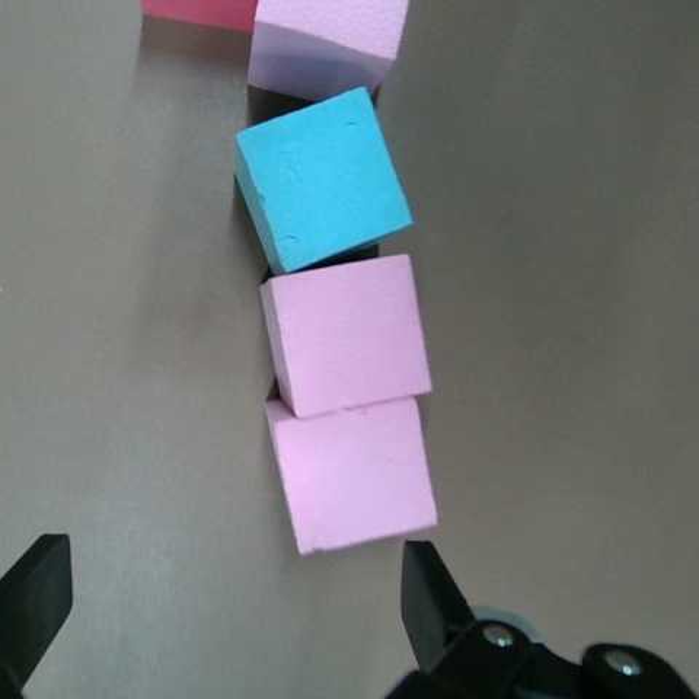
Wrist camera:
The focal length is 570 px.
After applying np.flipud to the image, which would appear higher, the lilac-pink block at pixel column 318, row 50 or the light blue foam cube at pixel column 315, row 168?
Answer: the light blue foam cube
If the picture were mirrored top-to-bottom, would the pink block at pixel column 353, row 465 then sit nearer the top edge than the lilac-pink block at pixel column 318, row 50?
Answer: yes
